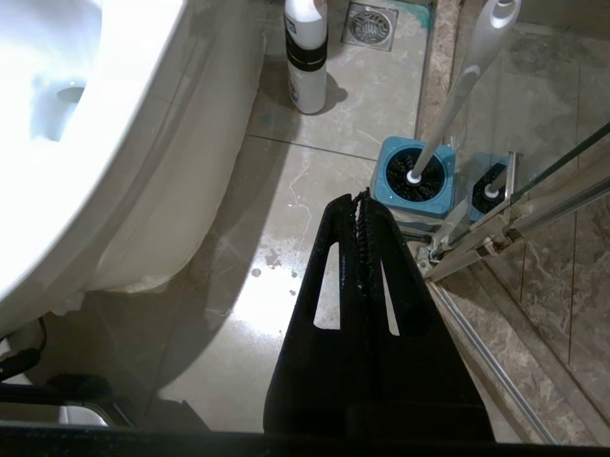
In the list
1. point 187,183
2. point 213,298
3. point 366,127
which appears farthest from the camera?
point 366,127

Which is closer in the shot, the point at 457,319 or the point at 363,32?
the point at 457,319

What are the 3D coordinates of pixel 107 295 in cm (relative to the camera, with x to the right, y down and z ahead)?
(-31.1, 10.4, 65.1)

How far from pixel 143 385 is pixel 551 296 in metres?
0.63

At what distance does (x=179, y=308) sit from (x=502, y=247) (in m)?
0.47

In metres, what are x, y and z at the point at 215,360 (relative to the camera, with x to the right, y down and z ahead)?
(-0.137, 0.198, 0.625)

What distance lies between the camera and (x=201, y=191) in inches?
24.01

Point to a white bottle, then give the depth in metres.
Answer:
(306,58), 0.587 metres

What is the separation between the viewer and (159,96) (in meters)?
0.32

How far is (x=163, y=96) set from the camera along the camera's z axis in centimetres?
32.6

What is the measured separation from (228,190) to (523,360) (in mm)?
513

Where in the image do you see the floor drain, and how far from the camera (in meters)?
[372,25], 0.782 meters

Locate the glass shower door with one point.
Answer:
[605, 171]

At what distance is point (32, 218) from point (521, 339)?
0.61 m

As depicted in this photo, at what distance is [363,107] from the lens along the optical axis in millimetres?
739

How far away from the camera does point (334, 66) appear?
75.5 centimetres

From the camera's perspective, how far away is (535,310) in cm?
61.0

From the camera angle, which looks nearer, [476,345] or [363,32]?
[476,345]

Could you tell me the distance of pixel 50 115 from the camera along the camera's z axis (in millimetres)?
508

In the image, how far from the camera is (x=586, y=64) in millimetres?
275
